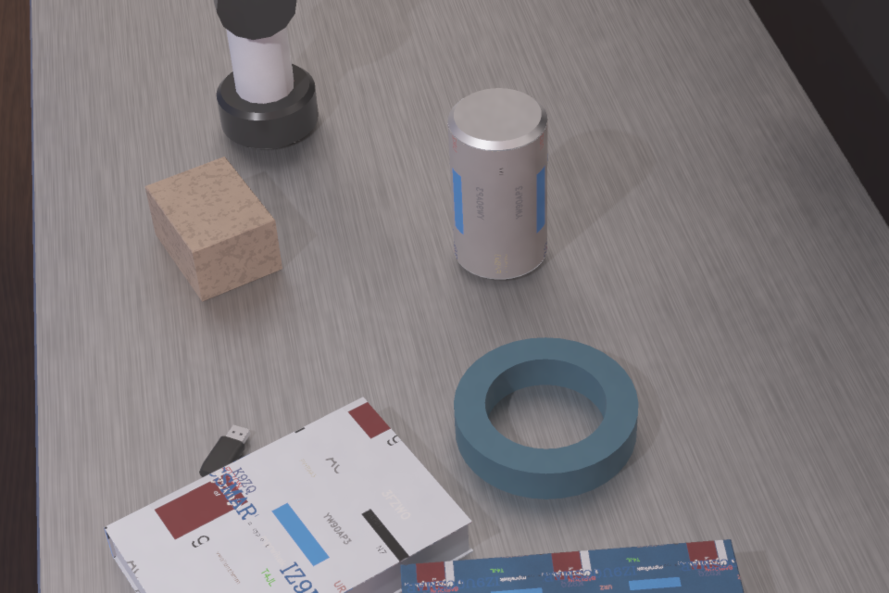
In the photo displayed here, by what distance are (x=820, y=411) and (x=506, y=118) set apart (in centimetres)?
27.7

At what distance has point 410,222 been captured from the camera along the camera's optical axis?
3.819 feet

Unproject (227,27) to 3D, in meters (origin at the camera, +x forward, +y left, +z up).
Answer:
(1.155, 0.157, 0.195)

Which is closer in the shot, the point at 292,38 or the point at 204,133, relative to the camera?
the point at 204,133

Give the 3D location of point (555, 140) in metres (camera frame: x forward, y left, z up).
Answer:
(1.227, -0.085, 0.120)

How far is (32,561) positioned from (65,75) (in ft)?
2.149

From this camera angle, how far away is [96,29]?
136.5 centimetres

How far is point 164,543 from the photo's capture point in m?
0.924

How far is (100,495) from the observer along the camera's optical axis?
3.244 feet

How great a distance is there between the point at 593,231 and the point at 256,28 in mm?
285

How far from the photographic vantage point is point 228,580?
90.3 cm

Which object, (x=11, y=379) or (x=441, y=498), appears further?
(x=11, y=379)

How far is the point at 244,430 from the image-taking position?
1.014m

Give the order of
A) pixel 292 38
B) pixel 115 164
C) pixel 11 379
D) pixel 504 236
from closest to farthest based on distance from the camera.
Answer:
pixel 504 236
pixel 115 164
pixel 292 38
pixel 11 379

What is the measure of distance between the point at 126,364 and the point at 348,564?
25.2 cm

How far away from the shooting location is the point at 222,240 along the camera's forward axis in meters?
1.088

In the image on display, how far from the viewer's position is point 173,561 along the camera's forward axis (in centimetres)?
91.4
